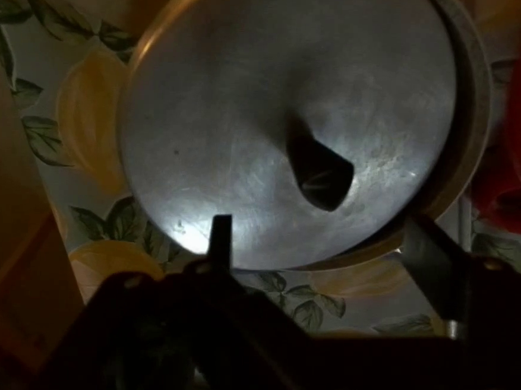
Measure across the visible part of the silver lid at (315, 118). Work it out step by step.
Actual size ≈ 16.1 cm
Edge pixels: (117, 118), (484, 118)
Apparent size = 484 - 117 = 367 px
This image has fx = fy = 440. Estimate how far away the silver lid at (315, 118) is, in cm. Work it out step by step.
Depth = focal length * actual size / apparent size = 440 * 16.1 / 367 = 19.3 cm
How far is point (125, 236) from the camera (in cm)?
31.5
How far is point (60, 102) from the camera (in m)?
0.269
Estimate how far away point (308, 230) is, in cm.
21.6
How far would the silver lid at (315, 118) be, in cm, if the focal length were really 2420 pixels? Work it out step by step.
Depth = focal length * actual size / apparent size = 2420 * 16.1 / 367 = 106.2 cm
